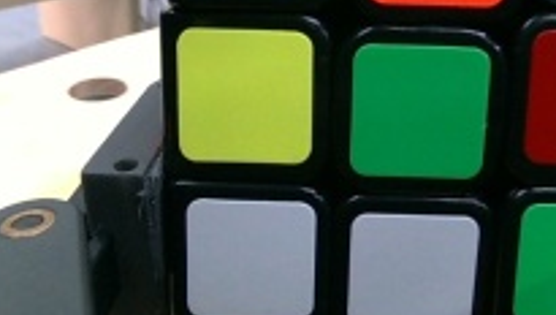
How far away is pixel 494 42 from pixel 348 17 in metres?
0.019

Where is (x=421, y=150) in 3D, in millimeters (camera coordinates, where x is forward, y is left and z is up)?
(76, -19, 1)

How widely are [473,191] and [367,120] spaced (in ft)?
0.057

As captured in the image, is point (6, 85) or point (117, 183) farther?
point (6, 85)

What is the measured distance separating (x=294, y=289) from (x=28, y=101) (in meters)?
0.452

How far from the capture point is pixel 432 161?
0.076 m

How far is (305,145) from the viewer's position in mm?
77

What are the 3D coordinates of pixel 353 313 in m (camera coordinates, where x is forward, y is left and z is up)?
(0.083, -0.011, -0.021)

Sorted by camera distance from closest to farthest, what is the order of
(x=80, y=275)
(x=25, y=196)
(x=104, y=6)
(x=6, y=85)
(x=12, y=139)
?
(x=80, y=275) → (x=25, y=196) → (x=12, y=139) → (x=6, y=85) → (x=104, y=6)

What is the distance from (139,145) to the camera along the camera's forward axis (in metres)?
0.085

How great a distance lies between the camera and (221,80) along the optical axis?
0.248 feet

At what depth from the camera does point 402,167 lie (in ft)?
0.252

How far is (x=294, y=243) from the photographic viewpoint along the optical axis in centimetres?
8.0

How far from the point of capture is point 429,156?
0.248ft

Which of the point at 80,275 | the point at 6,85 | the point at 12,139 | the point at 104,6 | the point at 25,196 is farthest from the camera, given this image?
the point at 104,6

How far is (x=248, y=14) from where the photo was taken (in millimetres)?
73

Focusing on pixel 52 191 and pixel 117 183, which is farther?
pixel 52 191

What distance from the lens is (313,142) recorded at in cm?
7.6

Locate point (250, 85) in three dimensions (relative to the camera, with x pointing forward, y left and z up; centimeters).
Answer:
(7.5, 0.3, 0.9)

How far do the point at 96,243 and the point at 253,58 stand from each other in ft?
0.102

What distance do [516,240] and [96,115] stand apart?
42.8cm

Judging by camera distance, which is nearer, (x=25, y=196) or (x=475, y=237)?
(x=475, y=237)
